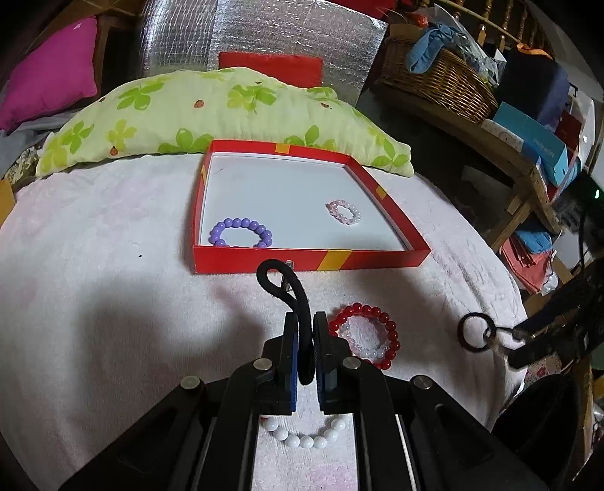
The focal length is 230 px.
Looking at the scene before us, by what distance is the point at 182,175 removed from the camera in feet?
0.955

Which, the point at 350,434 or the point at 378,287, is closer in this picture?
the point at 350,434

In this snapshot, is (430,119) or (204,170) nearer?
(204,170)

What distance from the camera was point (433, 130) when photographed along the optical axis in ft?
2.852

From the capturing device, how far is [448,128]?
534 mm

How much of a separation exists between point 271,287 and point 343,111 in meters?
0.465

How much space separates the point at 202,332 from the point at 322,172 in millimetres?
324

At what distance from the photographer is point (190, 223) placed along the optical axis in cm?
23.0

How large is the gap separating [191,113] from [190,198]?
188 millimetres

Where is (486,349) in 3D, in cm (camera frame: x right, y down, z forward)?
(23.7, 11.6, 20.9)

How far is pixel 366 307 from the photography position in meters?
0.194

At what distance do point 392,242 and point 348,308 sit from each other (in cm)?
14.6

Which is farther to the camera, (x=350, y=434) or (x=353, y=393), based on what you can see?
(x=350, y=434)

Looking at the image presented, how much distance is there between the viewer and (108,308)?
0.451ft

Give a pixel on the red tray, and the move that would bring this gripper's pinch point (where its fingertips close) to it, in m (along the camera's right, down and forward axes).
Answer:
[309, 260], offset (0.008, -0.034, 0.077)

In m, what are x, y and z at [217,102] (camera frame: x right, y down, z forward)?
(-0.150, -0.278, 0.324)

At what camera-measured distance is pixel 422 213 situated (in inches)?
16.43

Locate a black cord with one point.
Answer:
(290,291)

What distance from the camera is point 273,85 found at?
0.432 m
